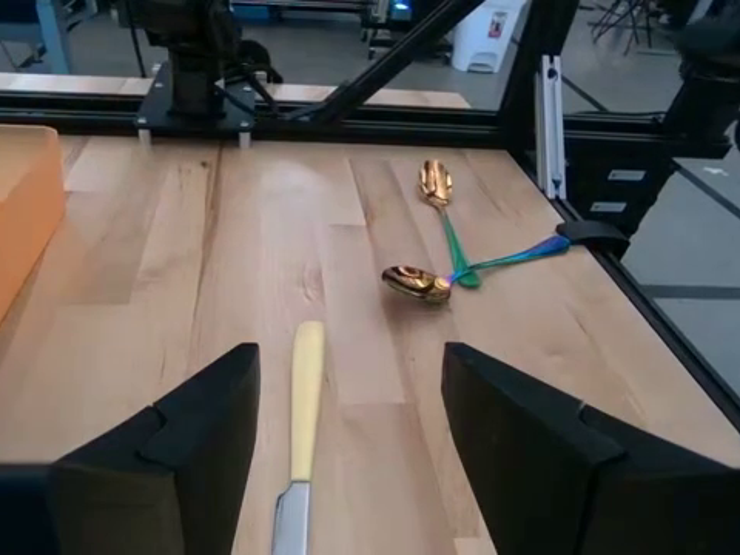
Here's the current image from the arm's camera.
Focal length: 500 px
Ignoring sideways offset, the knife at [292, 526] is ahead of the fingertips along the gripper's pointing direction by 9 cm.
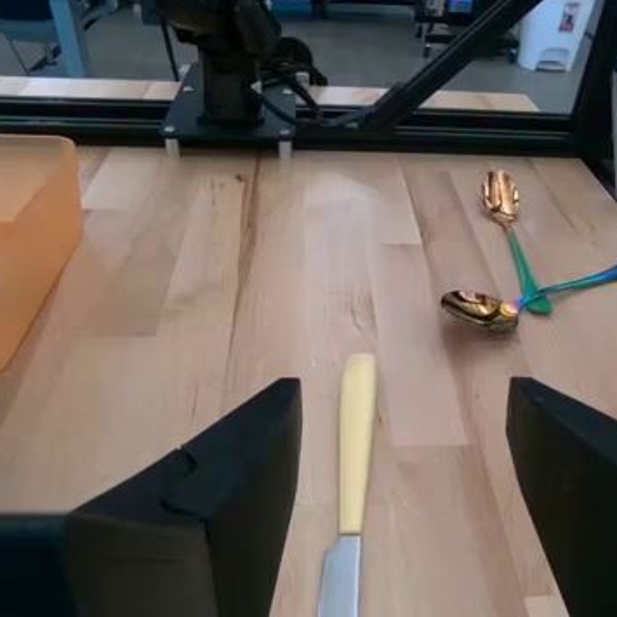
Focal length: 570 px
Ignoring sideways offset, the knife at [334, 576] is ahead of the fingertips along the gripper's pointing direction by 9 cm.
